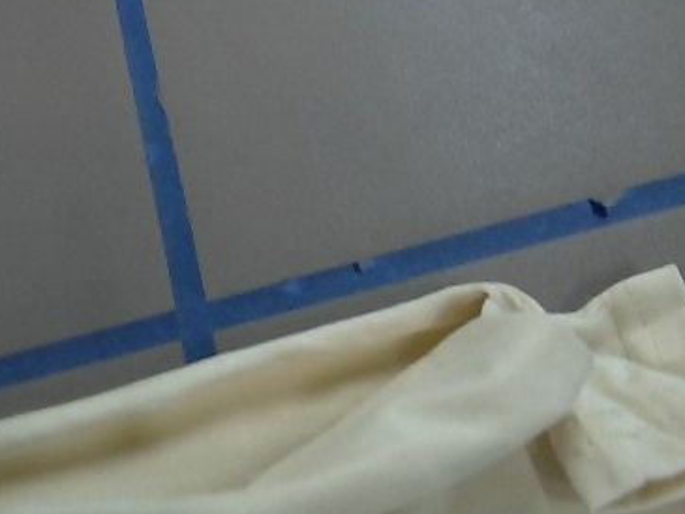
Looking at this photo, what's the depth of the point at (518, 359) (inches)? Approximately 9.1 inches.
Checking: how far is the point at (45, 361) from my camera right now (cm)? It's 26.6 centimetres away.
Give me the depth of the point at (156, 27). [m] It's 0.310 metres away.
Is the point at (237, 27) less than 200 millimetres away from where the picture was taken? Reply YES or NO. NO.
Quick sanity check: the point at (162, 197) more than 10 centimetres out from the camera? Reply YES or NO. YES.
